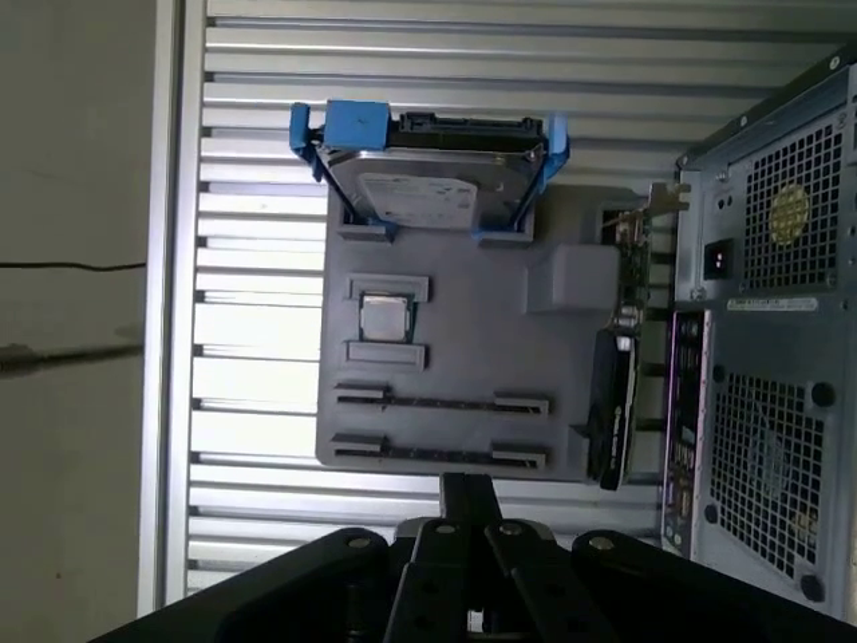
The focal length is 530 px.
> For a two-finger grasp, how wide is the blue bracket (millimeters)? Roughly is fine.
About 26 millimetres.
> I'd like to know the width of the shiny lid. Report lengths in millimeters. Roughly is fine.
35 millimetres or so.
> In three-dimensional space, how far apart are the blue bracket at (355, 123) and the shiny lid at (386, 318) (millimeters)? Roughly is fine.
Around 165 millimetres, point to point.
